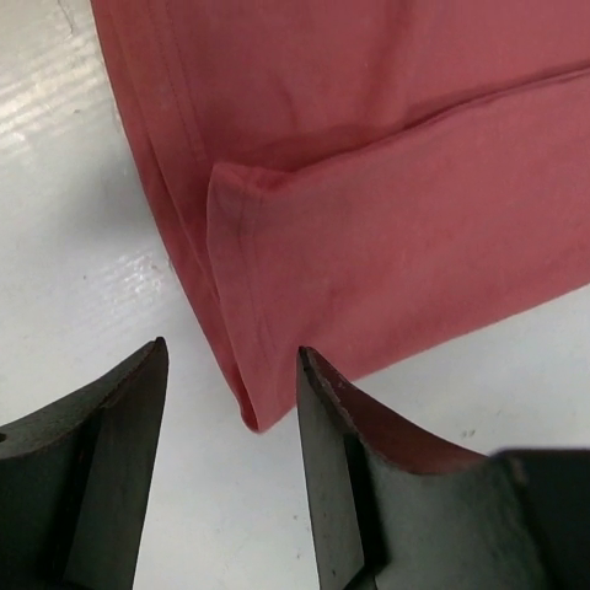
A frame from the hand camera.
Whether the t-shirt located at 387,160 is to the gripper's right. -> yes
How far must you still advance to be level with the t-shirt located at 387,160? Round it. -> ~4 inches
